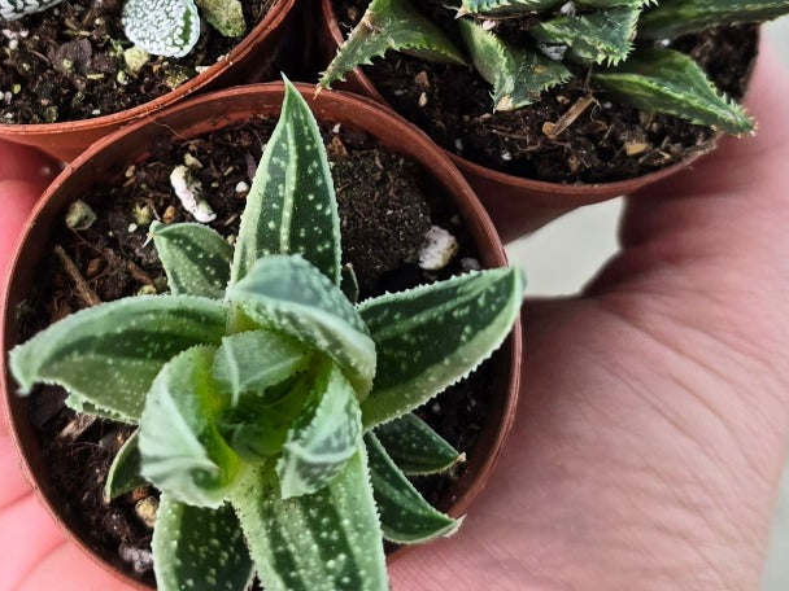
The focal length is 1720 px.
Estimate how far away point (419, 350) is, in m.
0.16
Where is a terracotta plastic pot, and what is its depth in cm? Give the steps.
Pixel: (209, 123)
Edge pixels: (13, 263), (504, 255)
Size in pixels = √((504 − 13)² + (263 − 255)²) = 491 px
Physical size ≈ 5.6 cm
Distance = focal length × physical size ÷ size in pixels = 1720 × 5.6 ÷ 491 = 19.6 cm
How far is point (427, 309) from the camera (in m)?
0.16
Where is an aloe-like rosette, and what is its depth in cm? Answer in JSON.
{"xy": [275, 408], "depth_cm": 16.0}
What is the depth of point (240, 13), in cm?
20.8
